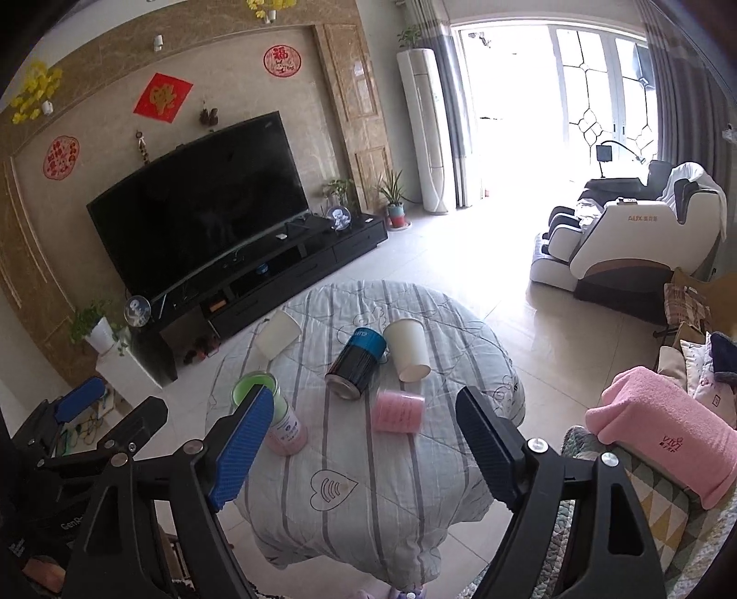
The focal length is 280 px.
[request] Can you estimate how long the dark blue can is?
[reply] Looks like 126 millimeters.
[request] The dark blue can — how wide is it in reality?
[reply] Around 65 millimeters across.
[request] Okay, the pink cup versus the dark blue can: which one's closer to the camera?
[reply] That's the pink cup.
[request] Looking at the picture, what's the actual width of the pink cup?
[reply] Maybe 69 millimeters.
[request] What is the depth value of the striped grey cloth?
[reply] Maybe 293 millimeters.
[request] how far is it the pink cup at (398, 411) to the dark blue can at (355, 362)
[reply] Estimated: 113 millimeters.
